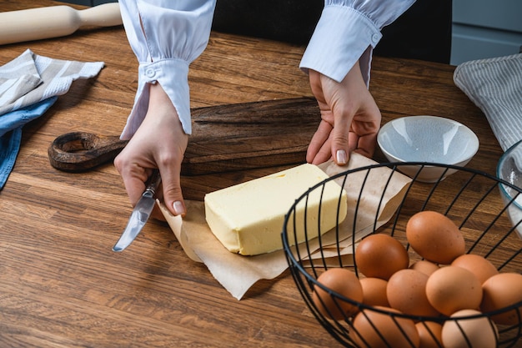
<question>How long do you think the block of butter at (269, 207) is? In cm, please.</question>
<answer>14.9 cm</answer>
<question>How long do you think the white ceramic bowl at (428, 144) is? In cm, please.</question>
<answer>12.4 cm</answer>
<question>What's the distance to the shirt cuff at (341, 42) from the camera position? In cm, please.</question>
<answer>119.1 cm</answer>
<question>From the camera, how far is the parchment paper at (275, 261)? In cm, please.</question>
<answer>103.0 cm</answer>
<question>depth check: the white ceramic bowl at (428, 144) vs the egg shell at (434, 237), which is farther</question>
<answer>the white ceramic bowl</answer>
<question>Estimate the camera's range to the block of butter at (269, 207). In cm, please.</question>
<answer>104.1 cm</answer>
